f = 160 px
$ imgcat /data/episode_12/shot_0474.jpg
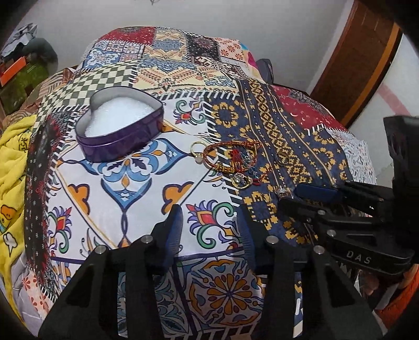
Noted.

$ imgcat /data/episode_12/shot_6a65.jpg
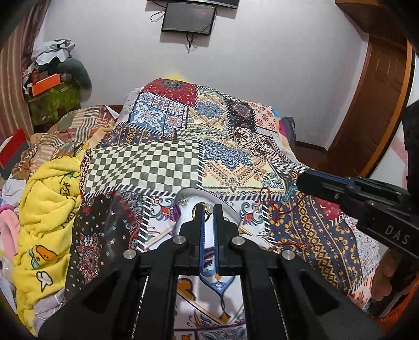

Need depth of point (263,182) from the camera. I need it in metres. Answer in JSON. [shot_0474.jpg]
{"answer_m": 0.175}

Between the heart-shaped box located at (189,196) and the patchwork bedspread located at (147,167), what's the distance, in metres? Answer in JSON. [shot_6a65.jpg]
{"answer_m": 0.095}

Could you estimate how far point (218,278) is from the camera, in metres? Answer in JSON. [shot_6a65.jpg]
{"answer_m": 0.170}

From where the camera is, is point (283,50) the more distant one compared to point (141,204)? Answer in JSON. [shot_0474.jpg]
{"answer": true}

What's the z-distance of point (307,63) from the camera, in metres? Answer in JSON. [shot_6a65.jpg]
{"answer_m": 1.152}

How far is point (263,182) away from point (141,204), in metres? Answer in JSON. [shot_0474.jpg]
{"answer_m": 0.130}

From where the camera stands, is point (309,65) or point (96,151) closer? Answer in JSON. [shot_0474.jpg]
{"answer": "point (96,151)"}

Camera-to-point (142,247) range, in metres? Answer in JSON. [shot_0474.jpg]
{"answer_m": 0.067}

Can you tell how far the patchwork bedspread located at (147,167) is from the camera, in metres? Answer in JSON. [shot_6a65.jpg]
{"answer_m": 0.269}

